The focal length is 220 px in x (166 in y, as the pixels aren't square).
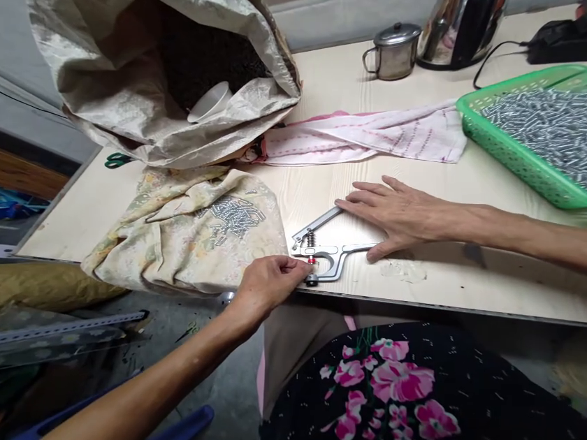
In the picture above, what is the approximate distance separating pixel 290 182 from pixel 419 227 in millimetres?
248

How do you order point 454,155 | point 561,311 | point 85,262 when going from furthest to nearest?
point 85,262, point 454,155, point 561,311

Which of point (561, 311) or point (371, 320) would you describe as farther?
point (371, 320)

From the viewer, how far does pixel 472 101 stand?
0.993 feet

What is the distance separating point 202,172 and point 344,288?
0.36 m

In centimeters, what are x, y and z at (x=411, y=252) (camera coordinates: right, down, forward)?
(16.1, 5.7, 29.0)

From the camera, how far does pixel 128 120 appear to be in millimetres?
354

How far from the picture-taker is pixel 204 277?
348 mm

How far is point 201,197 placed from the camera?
40.0 cm

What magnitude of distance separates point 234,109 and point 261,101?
52 millimetres

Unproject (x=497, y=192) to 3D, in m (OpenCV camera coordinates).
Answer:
(0.294, -0.052, 0.293)

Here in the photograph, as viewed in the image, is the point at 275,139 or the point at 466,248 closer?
the point at 466,248

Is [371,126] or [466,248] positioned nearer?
[466,248]

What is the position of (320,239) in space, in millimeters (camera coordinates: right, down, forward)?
(42, 39, 338)

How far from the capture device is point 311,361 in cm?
34.6

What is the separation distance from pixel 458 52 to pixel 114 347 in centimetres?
182.0

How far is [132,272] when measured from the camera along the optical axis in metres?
0.39

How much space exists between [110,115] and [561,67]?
67.9 cm

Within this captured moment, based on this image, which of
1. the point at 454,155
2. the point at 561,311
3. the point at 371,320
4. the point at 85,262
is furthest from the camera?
the point at 85,262

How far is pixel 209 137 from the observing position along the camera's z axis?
14.18 inches

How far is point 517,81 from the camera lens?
289mm

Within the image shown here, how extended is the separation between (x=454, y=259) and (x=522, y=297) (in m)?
0.08

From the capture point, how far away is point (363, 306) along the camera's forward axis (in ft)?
1.30
